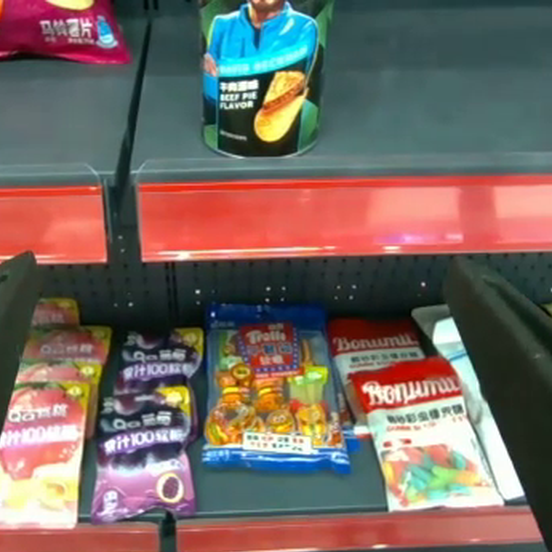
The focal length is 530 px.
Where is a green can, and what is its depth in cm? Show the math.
Pixel: (266, 72)
Endpoints: (202, 78), (320, 78)
Apparent span = 320 - 202 = 118 px
True span ≈ 5.8 cm
Depth = focal length × true span / apparent span = 530 × 5.8 / 118 = 26.1 cm
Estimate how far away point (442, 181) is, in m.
0.26
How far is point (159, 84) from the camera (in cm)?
34.9
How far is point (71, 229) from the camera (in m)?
0.26
